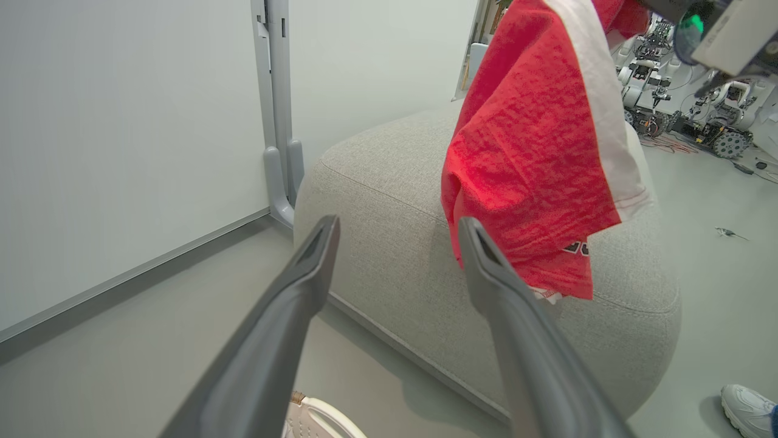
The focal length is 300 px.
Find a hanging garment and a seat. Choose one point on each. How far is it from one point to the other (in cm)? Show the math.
Hanging garment: at (535, 152), depth ≈ 23.1 cm
Seat: at (377, 183), depth ≈ 43.9 cm
Difference in the image plane ≈ 13.4 cm
Depth difference = 43.9 − 23.1 = 20.8 cm
Total distance = √(difference in the image plane² + depth difference²) = √(13.4² + 20.8²) = 24.7 cm
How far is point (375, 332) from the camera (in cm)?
53.4
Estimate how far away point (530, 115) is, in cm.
22.5
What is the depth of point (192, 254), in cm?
72.4
